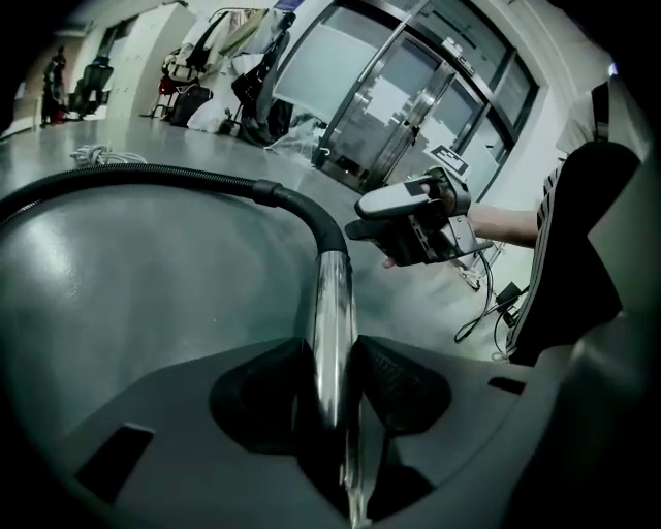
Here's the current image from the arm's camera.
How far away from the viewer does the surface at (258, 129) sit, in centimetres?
roughly 127.8 centimetres
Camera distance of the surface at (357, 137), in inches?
roughly 69.1 inches
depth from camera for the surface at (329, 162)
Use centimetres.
roughly 196.1 centimetres
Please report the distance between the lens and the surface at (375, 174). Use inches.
roughly 80.5 inches
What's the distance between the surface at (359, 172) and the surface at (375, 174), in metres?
roughly 0.230 metres
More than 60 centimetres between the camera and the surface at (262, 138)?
yes
